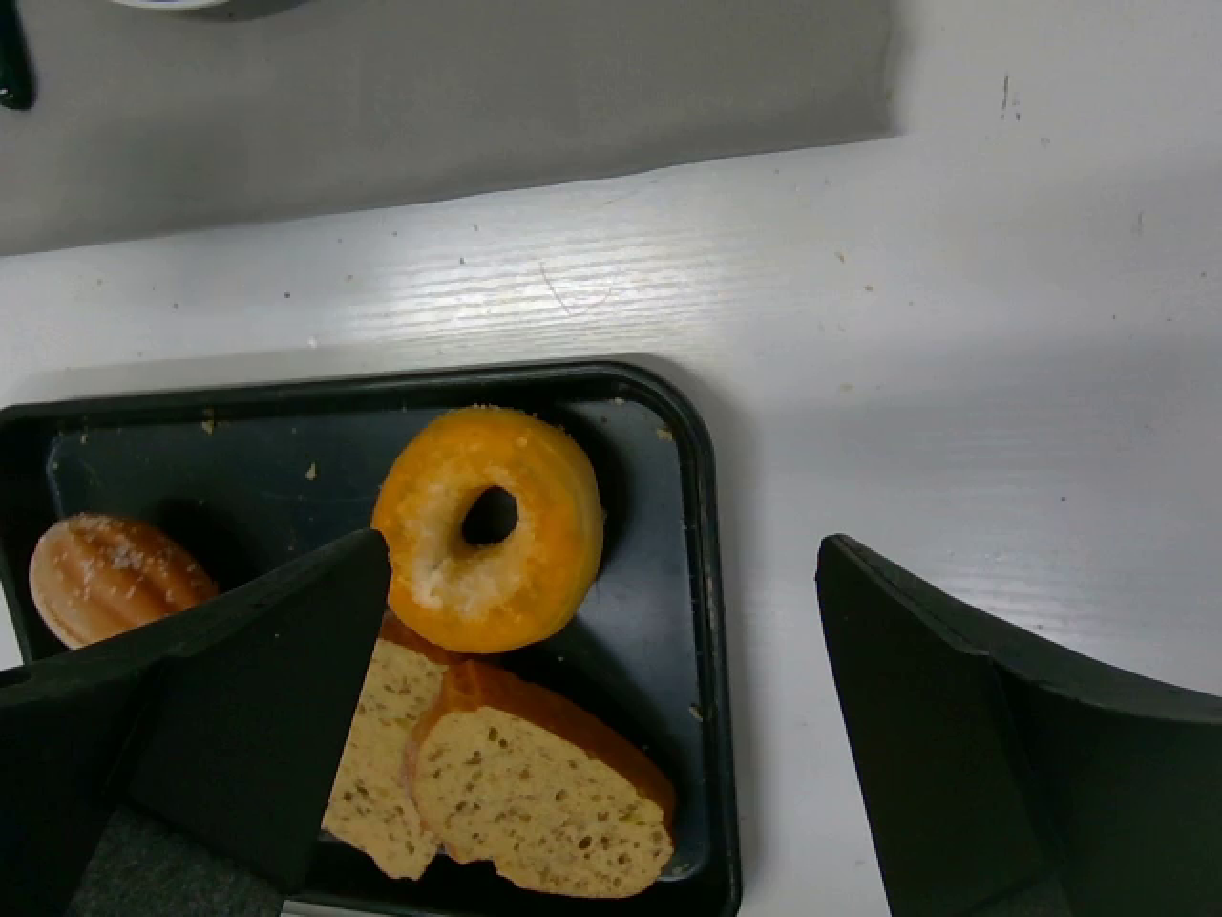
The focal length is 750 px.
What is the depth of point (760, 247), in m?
0.253
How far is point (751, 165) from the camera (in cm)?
24.8
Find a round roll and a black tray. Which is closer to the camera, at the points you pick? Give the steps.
Round roll: at (105, 574), depth ~ 30.1 cm
Black tray: at (703, 629), depth ~ 27.2 cm
Comparison: 27.2 < 30.1
Closer to the camera: black tray
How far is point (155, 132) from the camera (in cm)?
29.3
